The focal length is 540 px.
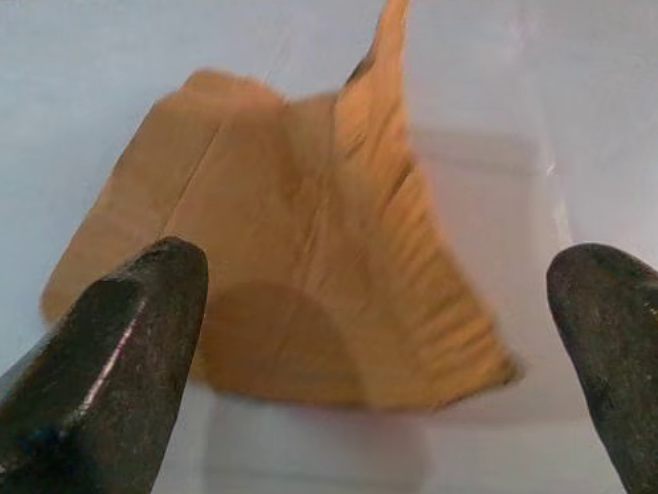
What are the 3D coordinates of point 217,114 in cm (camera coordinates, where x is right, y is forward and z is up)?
(-3.2, 15.5, 3.9)

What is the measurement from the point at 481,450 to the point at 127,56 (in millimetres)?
161

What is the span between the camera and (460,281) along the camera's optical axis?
0.117 metres

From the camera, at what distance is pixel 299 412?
0.348 feet

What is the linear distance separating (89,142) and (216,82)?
0.041 m

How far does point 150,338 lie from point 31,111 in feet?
0.365

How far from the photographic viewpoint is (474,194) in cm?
17.0

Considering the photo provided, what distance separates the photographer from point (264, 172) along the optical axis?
145 millimetres

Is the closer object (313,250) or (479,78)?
(313,250)

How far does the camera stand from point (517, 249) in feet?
0.512

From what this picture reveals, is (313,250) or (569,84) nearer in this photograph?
(313,250)

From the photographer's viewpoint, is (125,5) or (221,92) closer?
(221,92)

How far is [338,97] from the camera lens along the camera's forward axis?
0.153m

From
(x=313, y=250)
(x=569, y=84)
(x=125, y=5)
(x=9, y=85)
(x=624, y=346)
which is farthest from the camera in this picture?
(x=569, y=84)

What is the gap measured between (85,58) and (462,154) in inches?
5.08

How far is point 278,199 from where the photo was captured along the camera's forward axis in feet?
0.461

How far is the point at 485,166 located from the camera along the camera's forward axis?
7.19 inches

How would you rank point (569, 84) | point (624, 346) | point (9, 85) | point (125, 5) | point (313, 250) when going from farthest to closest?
1. point (569, 84)
2. point (125, 5)
3. point (9, 85)
4. point (313, 250)
5. point (624, 346)

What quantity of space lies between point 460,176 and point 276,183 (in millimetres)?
65

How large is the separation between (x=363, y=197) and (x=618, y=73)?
21.0cm

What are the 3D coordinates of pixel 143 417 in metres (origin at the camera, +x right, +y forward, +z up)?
(-0.024, 0.070, -0.022)

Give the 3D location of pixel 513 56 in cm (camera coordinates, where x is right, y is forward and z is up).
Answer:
(8.8, 25.3, 9.1)

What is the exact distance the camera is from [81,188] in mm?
134
